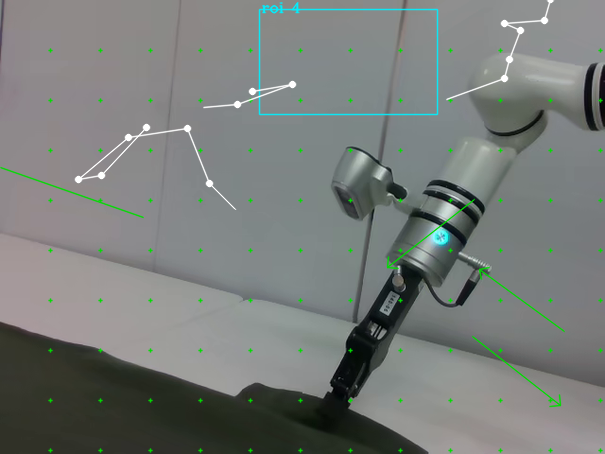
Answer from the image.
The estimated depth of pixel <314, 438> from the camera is 0.463 metres.
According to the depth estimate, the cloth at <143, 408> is 0.498 metres from the camera.
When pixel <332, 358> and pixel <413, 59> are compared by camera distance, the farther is pixel <413, 59>.
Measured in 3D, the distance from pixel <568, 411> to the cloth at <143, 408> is 0.451 metres.
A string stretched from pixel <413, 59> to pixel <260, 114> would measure 0.246 metres.
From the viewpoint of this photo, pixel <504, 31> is 0.761 metres away.
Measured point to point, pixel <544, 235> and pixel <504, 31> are 0.271 metres apart.
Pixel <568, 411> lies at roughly 0.634 metres from the camera.
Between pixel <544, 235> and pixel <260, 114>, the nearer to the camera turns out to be pixel <544, 235>.
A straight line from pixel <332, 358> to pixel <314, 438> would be 0.236 metres long.
